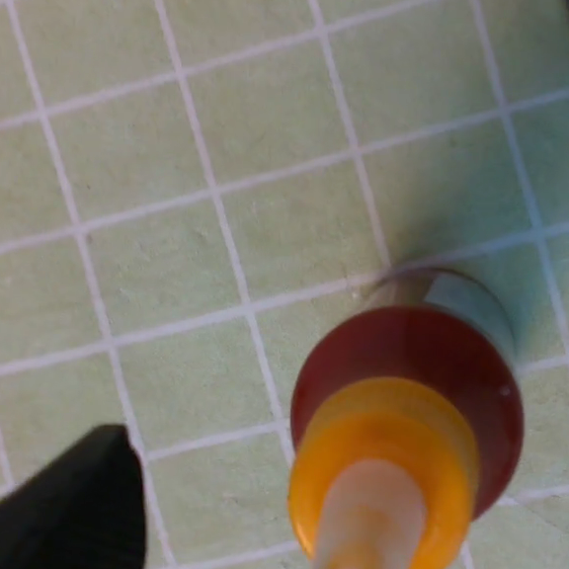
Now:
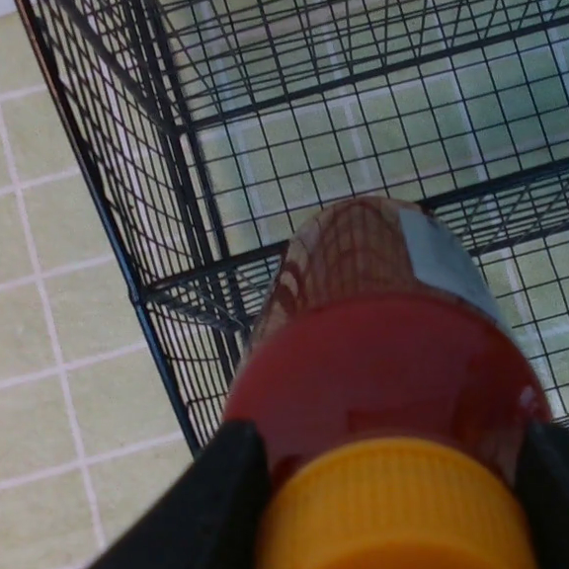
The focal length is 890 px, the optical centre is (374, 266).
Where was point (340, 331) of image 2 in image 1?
moved
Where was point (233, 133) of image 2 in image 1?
out of view
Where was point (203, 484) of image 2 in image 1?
on the gripper
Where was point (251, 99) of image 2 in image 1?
out of view
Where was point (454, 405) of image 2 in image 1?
on the gripper
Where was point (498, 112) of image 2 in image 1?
out of view
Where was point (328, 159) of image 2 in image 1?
out of view
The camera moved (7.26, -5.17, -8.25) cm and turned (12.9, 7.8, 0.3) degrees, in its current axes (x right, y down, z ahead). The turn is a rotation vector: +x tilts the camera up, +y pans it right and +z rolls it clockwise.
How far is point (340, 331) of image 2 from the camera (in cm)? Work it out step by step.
In image 1: it moved, so can't triangulate
Estimated depth: about 11.7 cm
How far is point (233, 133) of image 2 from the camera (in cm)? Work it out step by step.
In image 1: out of view, so can't triangulate
Estimated depth: about 37.1 cm
